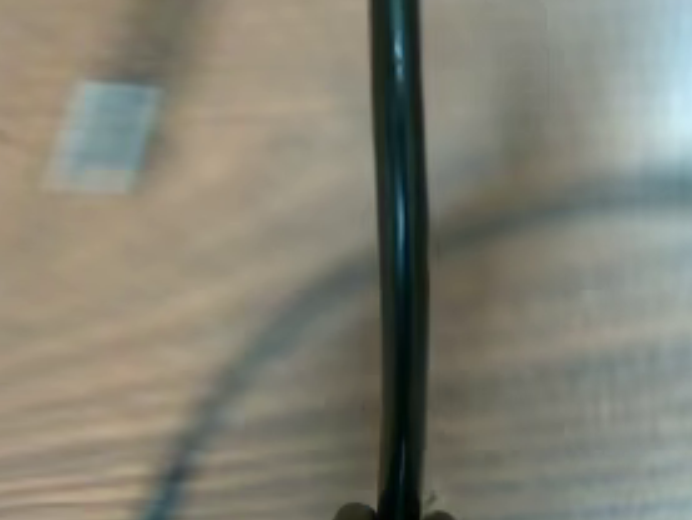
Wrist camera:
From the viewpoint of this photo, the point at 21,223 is 0.200 metres away.
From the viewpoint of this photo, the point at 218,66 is 0.179 metres away.
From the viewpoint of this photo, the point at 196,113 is 0.182 metres away.
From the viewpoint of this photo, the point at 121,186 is 0.190 metres away.
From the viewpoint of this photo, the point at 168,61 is 0.183 metres away.
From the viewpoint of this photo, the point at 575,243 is 0.160 metres away.
